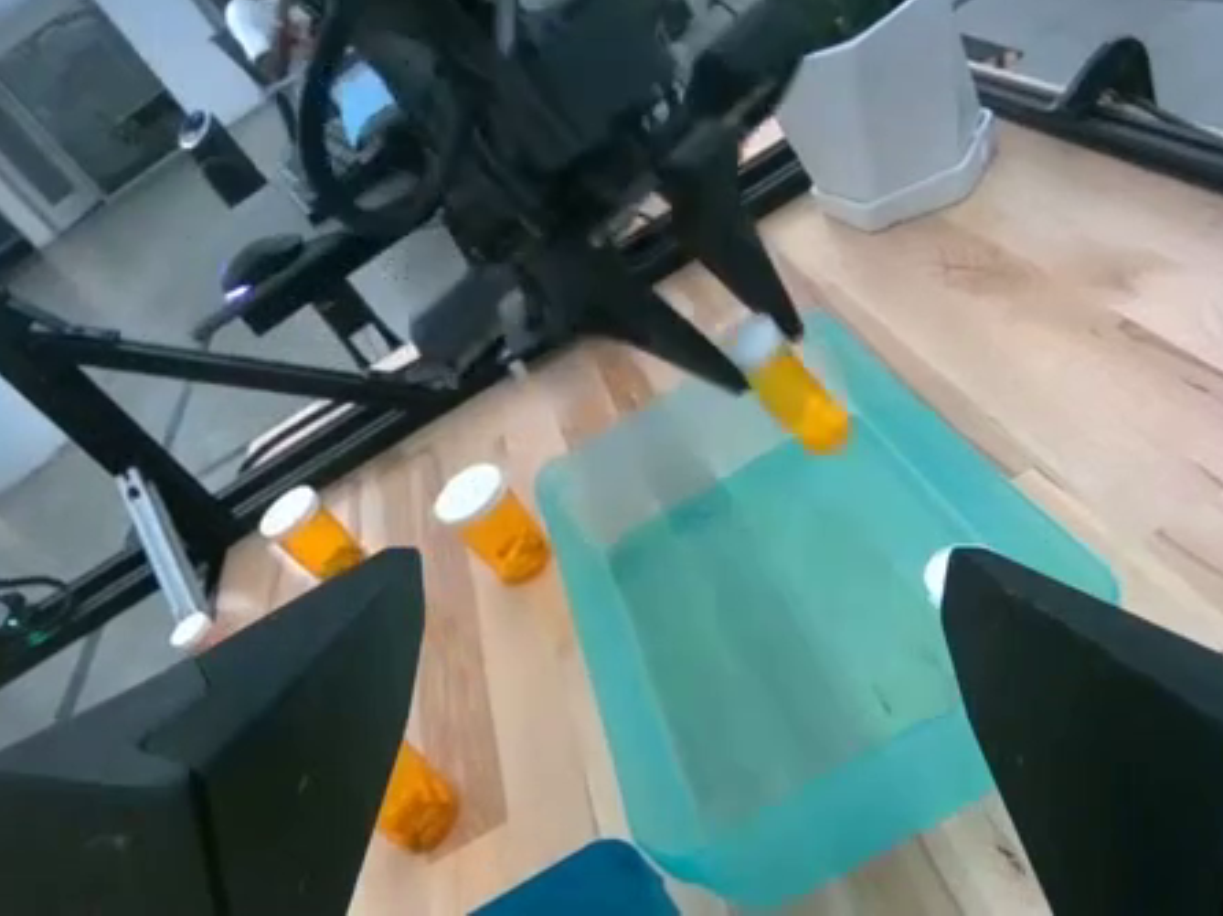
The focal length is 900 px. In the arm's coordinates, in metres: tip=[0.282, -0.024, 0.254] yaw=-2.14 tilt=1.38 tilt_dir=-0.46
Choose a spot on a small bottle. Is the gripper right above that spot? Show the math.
Small bottle: at (793, 396)
Where the gripper would land: below the picture
Offset right in the picture ≈ 0.008 m
Offset up in the picture ≈ 0.210 m
Picture right, in the arm's axes = (cos(yaw), sin(yaw)) = (cos(-2.14), sin(-2.14)) = (-0.539, -0.842)
Picture up, in the arm's axes = (-sin(yaw), cos(yaw)) = (0.842, -0.539)
Move = offset right * picture right + offset up * picture up = 0.008 * (-0.539, -0.842) + 0.210 * (0.842, -0.539) = (0.173, -0.120) m
Goal = tip + move = (0.282, -0.024) + (0.173, -0.120) = (0.455, -0.144) m
Length of the move = sqrt(0.173^2 + (-0.120)^2) = 0.211 m
Lined up (within 0.02 m)? 0.211 >= 0.02, so no
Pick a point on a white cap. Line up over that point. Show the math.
White cap: at (470, 492)
Where the gripper would land: below the picture
Offset right in the picture ≈ -0.197 m
Offset up in the picture ≈ 0.350 m
Picture right, in the arm's axes = (cos(yaw), sin(yaw)) = (cos(-2.14), sin(-2.14)) = (-0.539, -0.842)
Picture up, in the arm's axes = (-sin(yaw), cos(yaw)) = (0.842, -0.539)
Move = offset right * picture right + offset up * picture up = -0.197 * (-0.539, -0.842) + 0.350 * (0.842, -0.539) = (0.401, -0.023) m
Goal = tip + move = (0.282, -0.024) + (0.401, -0.023) = (0.683, -0.047) m
Length of the move = sqrt(0.401^2 + (-0.023)^2) = 0.402 m
Already lined up (within 0.02 m)? 0.402 >= 0.02, so no
